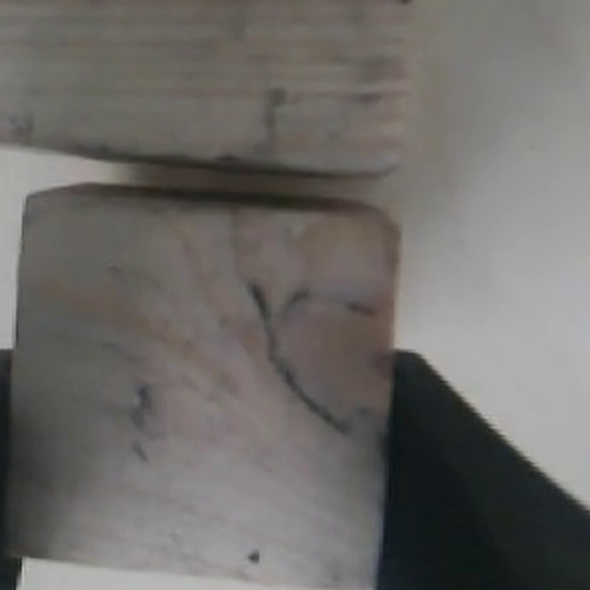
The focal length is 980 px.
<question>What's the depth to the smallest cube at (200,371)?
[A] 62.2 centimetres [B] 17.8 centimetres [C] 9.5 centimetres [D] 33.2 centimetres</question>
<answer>C</answer>
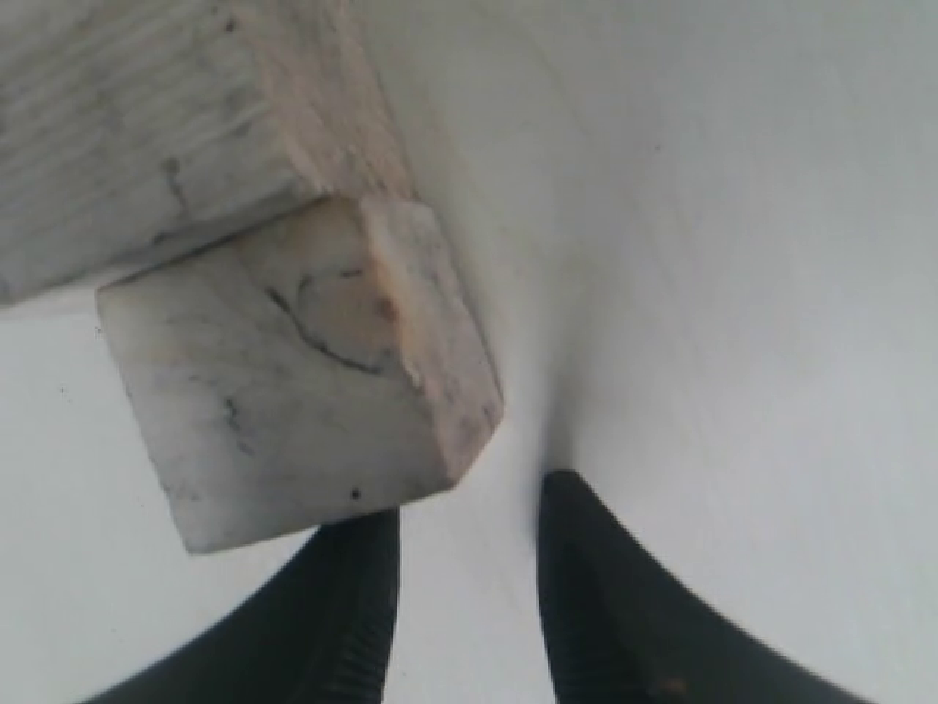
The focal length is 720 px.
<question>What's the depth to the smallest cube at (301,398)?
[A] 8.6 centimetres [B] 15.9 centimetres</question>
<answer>A</answer>
